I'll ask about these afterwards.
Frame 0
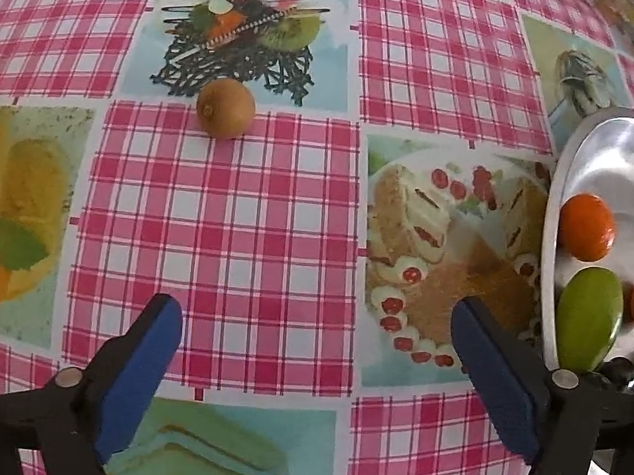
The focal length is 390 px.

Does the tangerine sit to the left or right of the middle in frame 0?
right

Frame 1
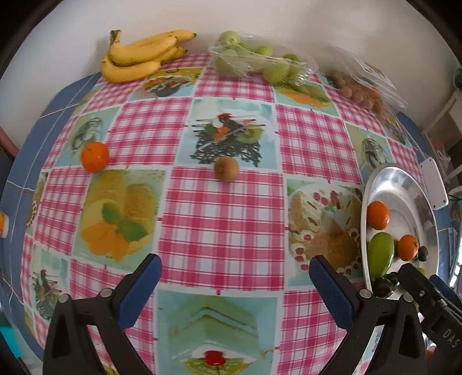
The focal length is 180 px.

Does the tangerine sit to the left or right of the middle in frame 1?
right

